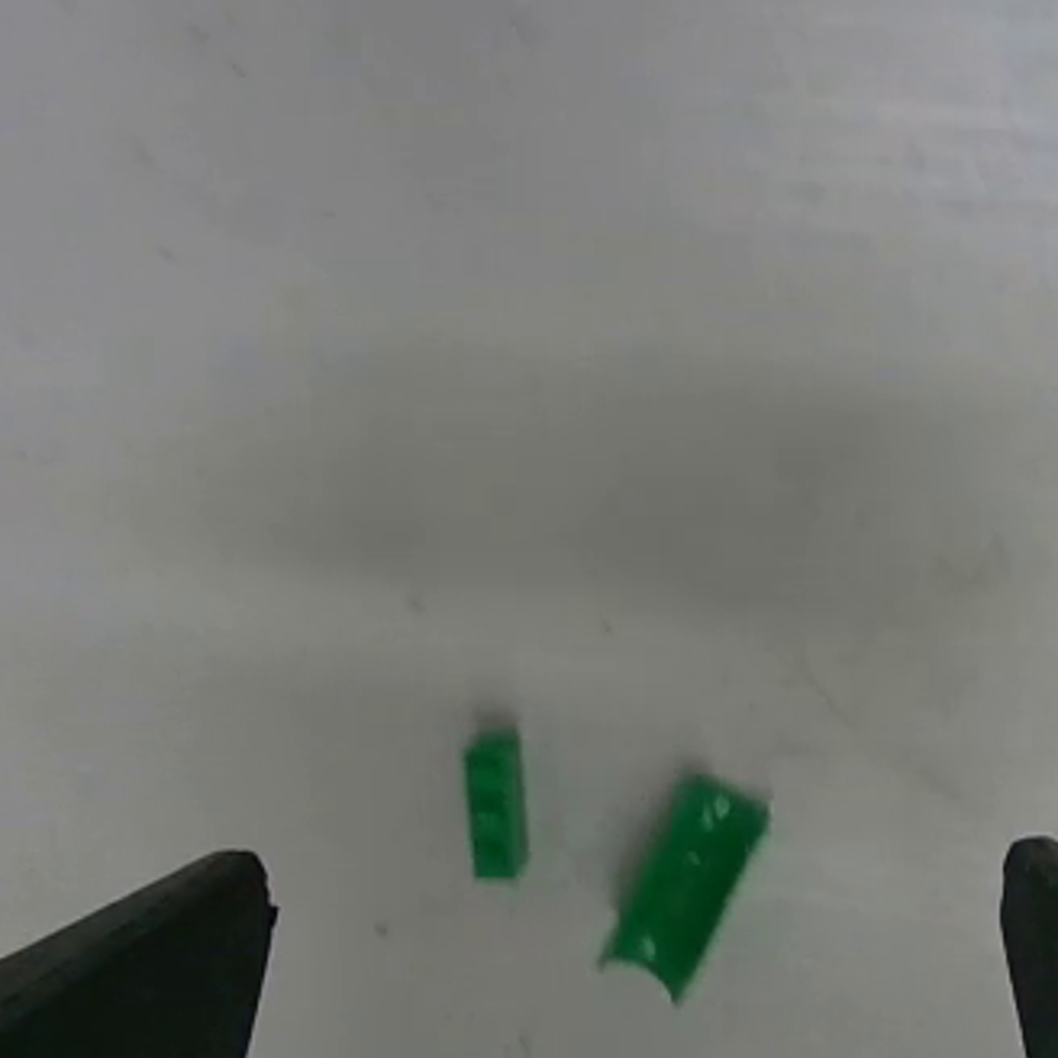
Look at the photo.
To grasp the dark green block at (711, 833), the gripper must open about 1.6 centimeters.
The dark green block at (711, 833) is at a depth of 22.3 centimeters.
